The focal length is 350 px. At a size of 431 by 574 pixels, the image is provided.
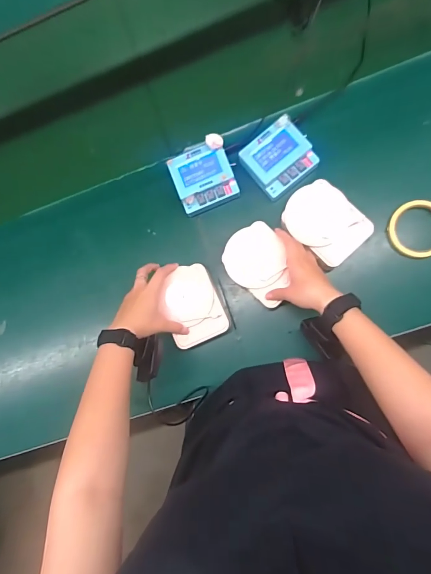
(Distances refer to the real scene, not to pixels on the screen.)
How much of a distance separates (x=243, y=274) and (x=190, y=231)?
0.473 ft

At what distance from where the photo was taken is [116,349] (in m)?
0.476

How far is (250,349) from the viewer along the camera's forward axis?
61.4 centimetres

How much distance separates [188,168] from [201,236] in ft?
0.396

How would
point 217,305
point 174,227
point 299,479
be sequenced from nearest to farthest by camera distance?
point 299,479, point 217,305, point 174,227

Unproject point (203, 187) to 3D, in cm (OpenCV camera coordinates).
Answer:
(-2.1, -17.3, 60.0)

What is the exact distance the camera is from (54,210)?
0.676 metres

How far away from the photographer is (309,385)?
0.416 metres

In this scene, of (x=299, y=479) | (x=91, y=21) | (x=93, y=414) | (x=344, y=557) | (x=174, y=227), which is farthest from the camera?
(x=91, y=21)

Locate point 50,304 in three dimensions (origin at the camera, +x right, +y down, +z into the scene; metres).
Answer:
(-0.331, 0.035, 0.694)

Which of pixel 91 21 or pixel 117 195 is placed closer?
pixel 117 195

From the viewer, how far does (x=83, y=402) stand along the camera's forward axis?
434 mm

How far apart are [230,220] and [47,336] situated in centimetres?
43.8

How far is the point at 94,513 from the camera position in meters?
0.353

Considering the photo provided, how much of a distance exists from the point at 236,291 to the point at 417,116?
0.439m

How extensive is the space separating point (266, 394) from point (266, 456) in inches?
5.13

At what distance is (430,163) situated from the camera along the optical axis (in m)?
0.621

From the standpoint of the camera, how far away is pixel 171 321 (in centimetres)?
56.0

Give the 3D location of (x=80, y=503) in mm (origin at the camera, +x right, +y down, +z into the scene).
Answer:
(-137, 220, 350)

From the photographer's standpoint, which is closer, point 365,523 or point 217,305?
point 365,523

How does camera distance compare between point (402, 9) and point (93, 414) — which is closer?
point (93, 414)

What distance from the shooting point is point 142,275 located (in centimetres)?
57.2

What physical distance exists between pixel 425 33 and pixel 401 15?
0.181 ft
